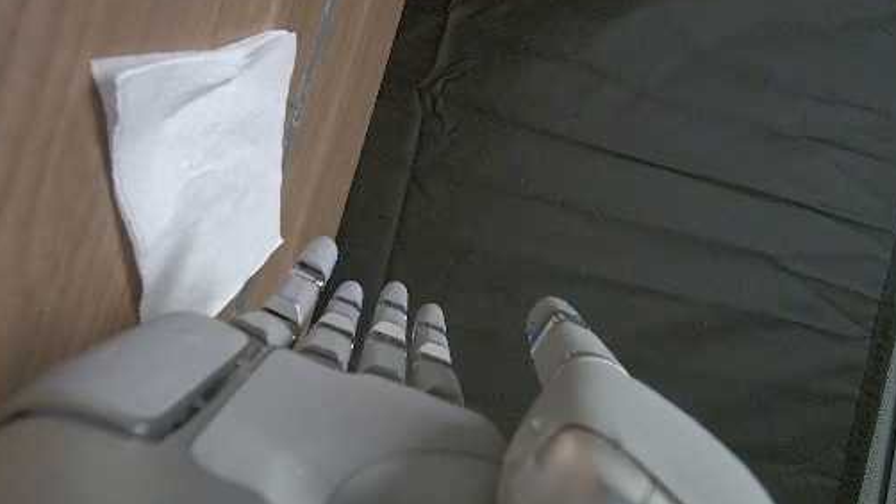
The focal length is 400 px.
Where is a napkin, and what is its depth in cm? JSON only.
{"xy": [202, 156], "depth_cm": 20.1}
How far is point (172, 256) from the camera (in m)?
0.197
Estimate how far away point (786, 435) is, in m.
0.603
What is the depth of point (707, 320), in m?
0.597
